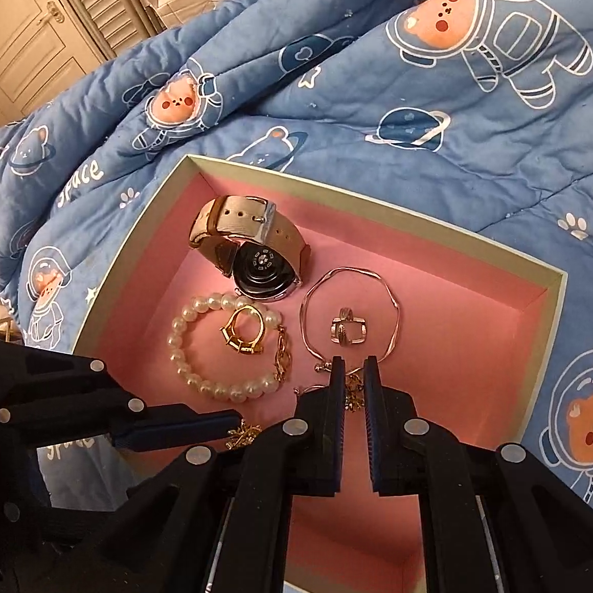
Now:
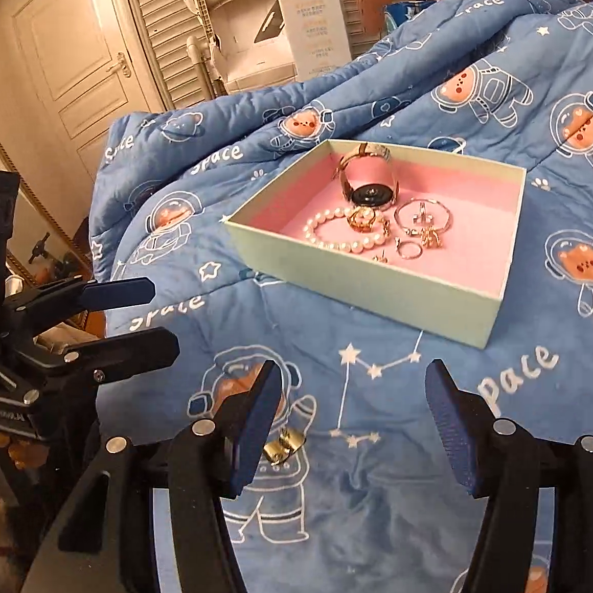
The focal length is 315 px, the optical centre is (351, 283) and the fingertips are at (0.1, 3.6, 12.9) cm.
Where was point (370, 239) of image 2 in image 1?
[256, 383]
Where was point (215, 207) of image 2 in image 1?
[81, 270]
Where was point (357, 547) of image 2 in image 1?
out of view
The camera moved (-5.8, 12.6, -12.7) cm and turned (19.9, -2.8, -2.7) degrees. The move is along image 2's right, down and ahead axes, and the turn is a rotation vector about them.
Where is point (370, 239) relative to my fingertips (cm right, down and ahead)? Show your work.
In image 1: (256, 383)
Lens distortion: small
With the camera's turn undone = (256, 383) rotated by (-19.9, 2.8, 2.7) degrees = (248, 516)
Disparity in y = 516 − 239 = 277 px
Pixels from centre = 516 − 283 = 233 px
Depth = (focal length × move down − pixels from centre × move ahead) ÷ disparity = (315 × 12.6 − 233 × (-12.7)) ÷ 277 = (3969 − (-2959.1)) ÷ 277 = 6928.1 ÷ 277 = 25.0 cm
Right of the camera = (x − centre x) × depth ÷ focal length = (370 − 351) × 25.0 ÷ 315 = 1.5 cm
Down from the camera = (y − centre y) × depth ÷ focal length = (239 − 283) × 25.0 ÷ 315 = -3.5 cm
Offset = (right, down, depth) − fingertips = (1.5, -3.5, 25.0) − (0.1, 3.6, 12.9) = (1.4, -7.1, 12.1) cm
If I closed now, would that point be between the fingertips? no
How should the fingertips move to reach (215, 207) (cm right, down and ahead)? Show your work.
In image 1: (81, 270)
Lens distortion: noticeable, but triangulation still works here
With the camera's turn undone = (81, 270) rotated by (-19.9, 2.8, 2.7) degrees = (95, 368)
Disparity in y = 368 − 207 = 161 px
Pixels from centre = 368 − 283 = 85 px
Depth = (focal length × move down − pixels from centre × move ahead) ÷ disparity = (315 × 12.6 − 85 × (-12.7)) ÷ 161 = (3969 − (-1079.5)) ÷ 161 = 5048.5 ÷ 161 = 31.4 cm
Right of the camera ≈ -14.9 cm
Down from the camera ≈ -8.3 cm
Offset = (right, down, depth) − fingertips = (-14.9, -8.3, 31.4) − (0.1, 3.6, 12.9) = (-15.0, -11.9, 18.5) cm
If I closed now, would that point be between the fingertips? no
